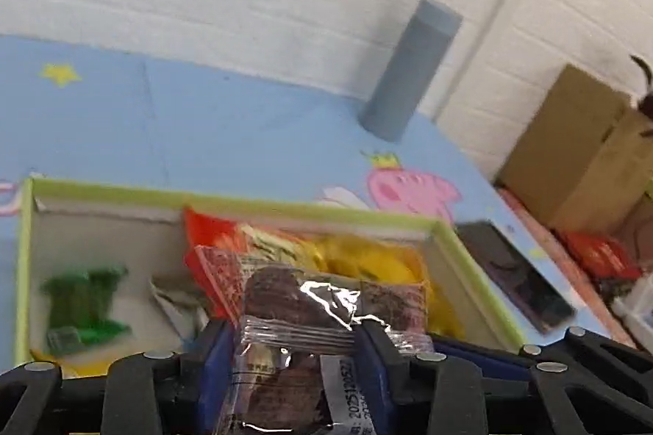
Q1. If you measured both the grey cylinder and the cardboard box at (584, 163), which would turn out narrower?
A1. the grey cylinder

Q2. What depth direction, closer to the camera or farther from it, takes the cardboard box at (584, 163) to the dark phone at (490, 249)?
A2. closer

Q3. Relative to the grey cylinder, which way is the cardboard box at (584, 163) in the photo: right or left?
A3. right

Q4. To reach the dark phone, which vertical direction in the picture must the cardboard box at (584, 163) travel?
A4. down

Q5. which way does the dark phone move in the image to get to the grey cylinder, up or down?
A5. up

